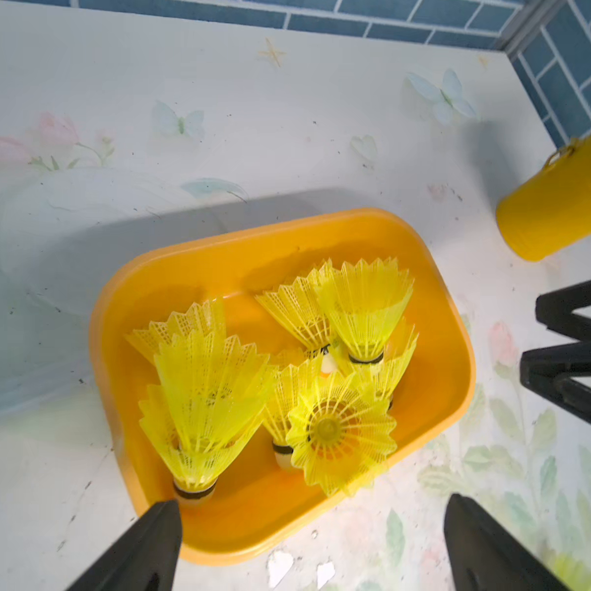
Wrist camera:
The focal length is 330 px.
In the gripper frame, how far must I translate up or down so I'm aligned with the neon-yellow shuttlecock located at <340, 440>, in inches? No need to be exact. Down 3 inches.
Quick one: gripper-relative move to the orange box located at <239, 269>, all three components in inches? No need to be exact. Left 2 inches, then up 0 inches, then forward 7 inches.
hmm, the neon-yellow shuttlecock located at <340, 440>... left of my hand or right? Right.
